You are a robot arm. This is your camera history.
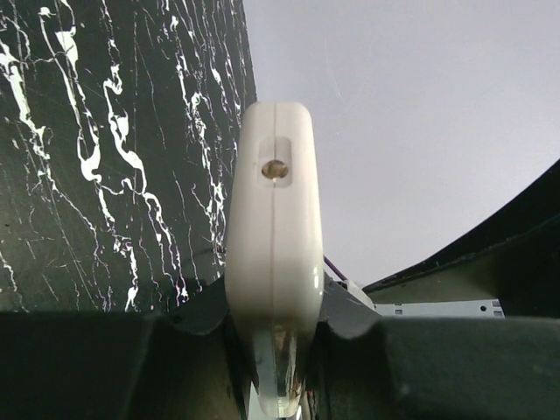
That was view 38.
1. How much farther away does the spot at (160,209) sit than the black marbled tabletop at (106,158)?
63mm
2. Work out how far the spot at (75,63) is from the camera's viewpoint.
218mm
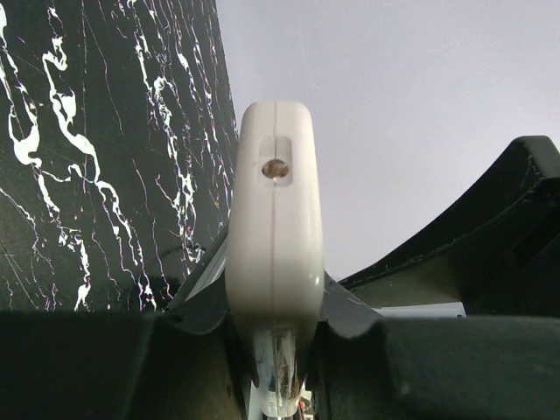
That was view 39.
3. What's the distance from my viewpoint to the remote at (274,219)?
64mm
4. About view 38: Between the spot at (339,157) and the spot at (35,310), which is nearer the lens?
the spot at (35,310)
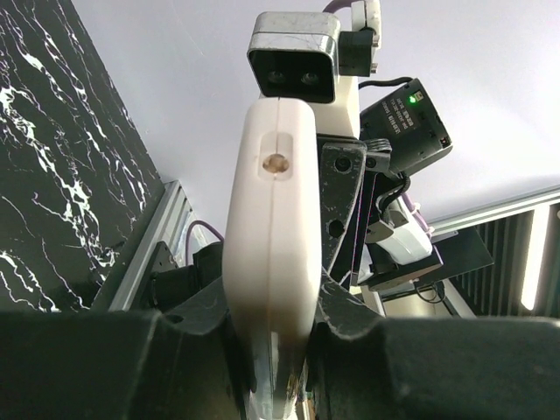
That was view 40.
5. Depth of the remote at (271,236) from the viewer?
61mm
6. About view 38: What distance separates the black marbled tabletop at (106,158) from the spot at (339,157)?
521mm
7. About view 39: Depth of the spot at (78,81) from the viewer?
243mm
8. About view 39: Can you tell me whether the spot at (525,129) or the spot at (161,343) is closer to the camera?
the spot at (161,343)
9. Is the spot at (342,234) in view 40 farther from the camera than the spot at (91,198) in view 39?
nope
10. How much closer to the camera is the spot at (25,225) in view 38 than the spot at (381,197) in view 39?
522mm
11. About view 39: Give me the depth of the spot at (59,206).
221mm
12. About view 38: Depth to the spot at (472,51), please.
583mm
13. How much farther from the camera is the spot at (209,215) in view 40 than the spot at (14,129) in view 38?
610mm
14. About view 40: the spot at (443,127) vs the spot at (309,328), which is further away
the spot at (443,127)
